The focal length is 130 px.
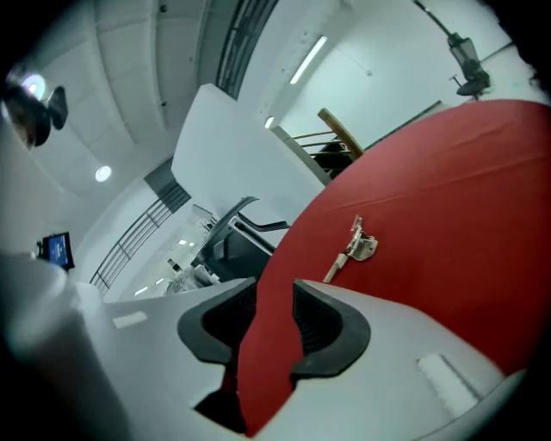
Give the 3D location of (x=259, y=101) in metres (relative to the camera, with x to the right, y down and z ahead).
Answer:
(-0.403, -2.707, 2.378)

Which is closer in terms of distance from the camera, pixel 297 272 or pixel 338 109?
pixel 297 272

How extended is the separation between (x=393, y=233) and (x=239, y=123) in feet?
3.998

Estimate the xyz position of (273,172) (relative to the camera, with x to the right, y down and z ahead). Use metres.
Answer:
(-0.033, -0.407, 1.099)

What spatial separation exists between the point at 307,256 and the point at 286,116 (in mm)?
3982

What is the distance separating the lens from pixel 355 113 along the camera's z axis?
7.114 feet

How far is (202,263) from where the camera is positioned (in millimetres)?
836

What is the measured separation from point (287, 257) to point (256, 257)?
0.460m

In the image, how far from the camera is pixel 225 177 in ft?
5.039

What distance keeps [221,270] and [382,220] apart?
0.955 meters

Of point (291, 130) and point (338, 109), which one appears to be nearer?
point (338, 109)

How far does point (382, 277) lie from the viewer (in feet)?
0.584

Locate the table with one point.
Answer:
(456, 199)

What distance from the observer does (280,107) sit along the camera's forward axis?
292.9 cm

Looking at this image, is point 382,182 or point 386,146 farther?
point 386,146

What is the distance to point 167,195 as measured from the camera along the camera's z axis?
4.154 meters

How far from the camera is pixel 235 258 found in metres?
0.873

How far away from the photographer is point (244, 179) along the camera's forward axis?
1355 millimetres
